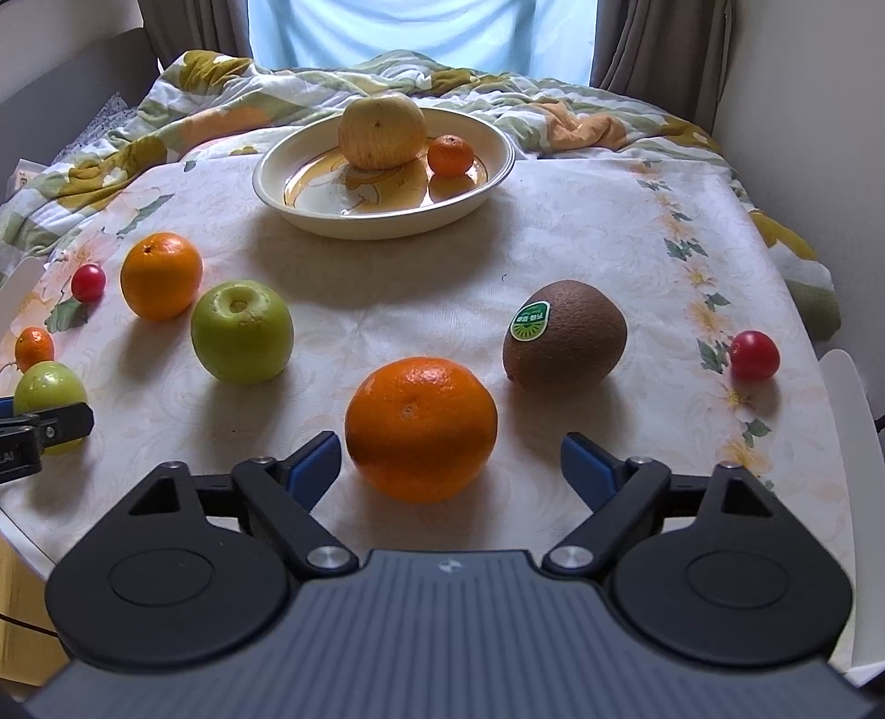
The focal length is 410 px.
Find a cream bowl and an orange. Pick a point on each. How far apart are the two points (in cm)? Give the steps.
Cream bowl: pixel (318, 138), depth ≈ 31.5 cm
Orange: pixel (422, 420), depth ≈ 13.0 cm
Offset across the image ≈ 22.8 cm
Depth offset = 31.5 - 13.0 = 18.5 cm
Total distance = √(offset across the image² + depth offset²) = √(22.8² + 18.5²) = 29.4 cm
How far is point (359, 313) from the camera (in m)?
0.215
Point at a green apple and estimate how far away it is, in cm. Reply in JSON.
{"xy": [241, 323], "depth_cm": 16.0}
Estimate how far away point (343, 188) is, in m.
0.287
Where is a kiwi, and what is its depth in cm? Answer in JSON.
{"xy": [582, 340], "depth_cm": 16.2}
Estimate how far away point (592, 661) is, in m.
0.035
